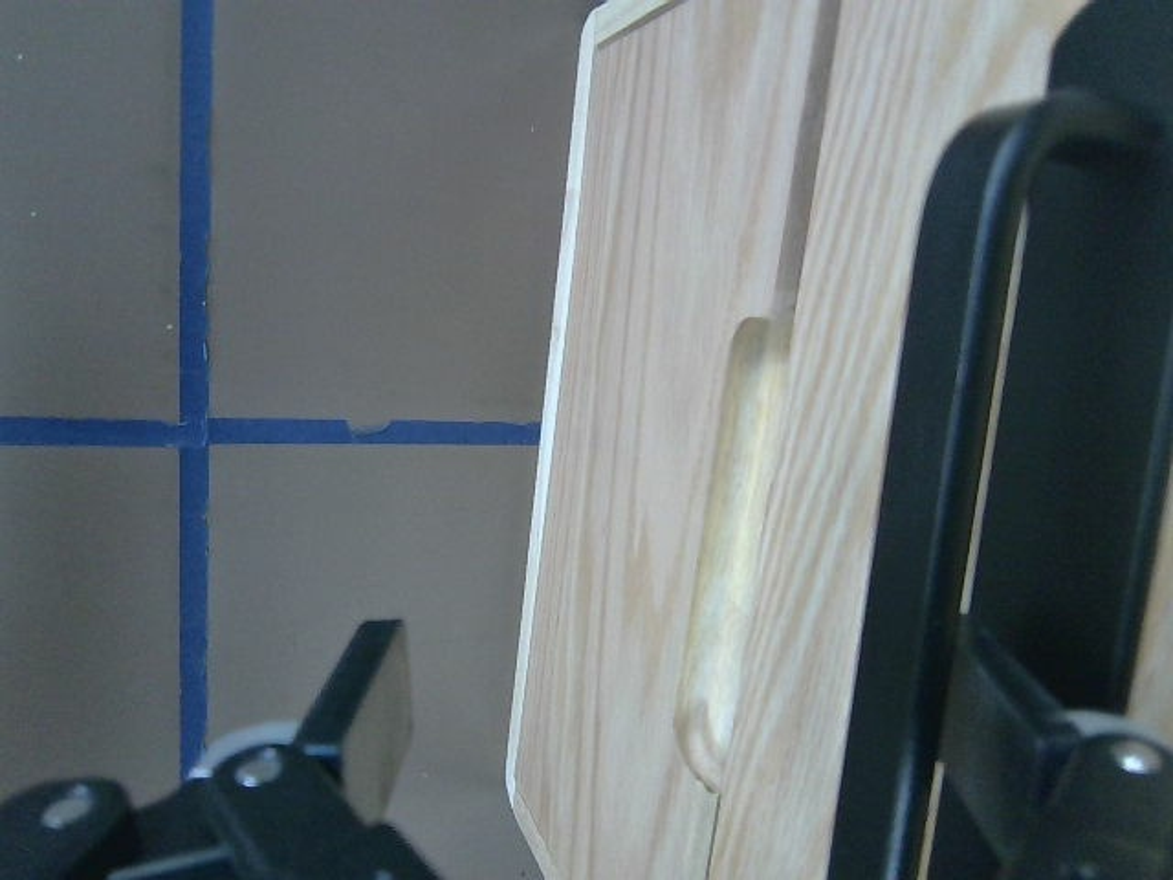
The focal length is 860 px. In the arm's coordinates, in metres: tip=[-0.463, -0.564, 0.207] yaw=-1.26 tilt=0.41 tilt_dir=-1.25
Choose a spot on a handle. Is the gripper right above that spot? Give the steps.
Handle: pixel (723, 600)
Where the gripper would land: (438, 442)
Offset right in the image ≈ 0.045 m
Offset up in the image ≈ -0.020 m
Image right, in the arm's axes = (cos(yaw), sin(yaw)) = (cos(-1.26), sin(-1.26)) = (0.306, -0.952)
Image up, in the arm's axes = (-sin(yaw), cos(yaw)) = (0.952, 0.306)
Move = offset right * image right + offset up * image up = 0.045 * (0.306, -0.952) + (-0.020) * (0.952, 0.306) = (-0.005, -0.049) m
Target = tip + move = (-0.463, -0.564) + (-0.005, -0.049) = (-0.468, -0.613) m
Distance to move = sqrt((-0.005)^2 + (-0.049)^2) = 0.049 m
Lined up (within 0.02 m)? 0.049 >= 0.02, so no
